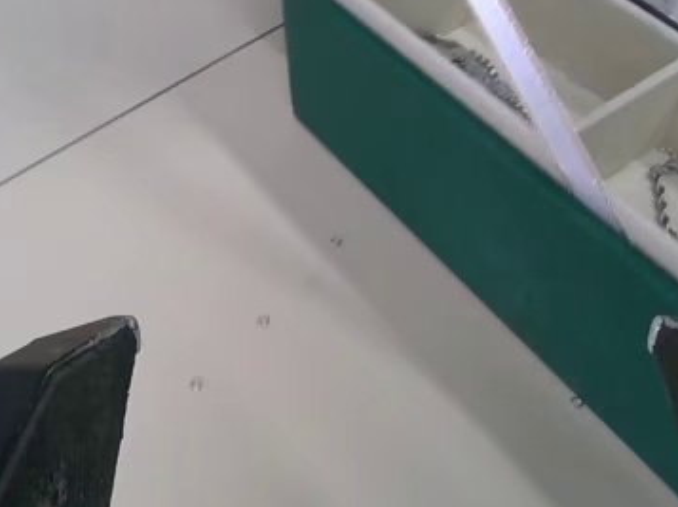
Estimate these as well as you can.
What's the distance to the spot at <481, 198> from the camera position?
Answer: 18.1 cm.
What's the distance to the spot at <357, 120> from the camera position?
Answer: 21.6 cm.
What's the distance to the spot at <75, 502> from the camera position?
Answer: 7.6 cm.
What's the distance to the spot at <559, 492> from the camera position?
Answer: 17.9 cm.
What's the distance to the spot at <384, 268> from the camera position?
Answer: 22.0 cm.
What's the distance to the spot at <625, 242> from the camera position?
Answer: 15.0 cm.
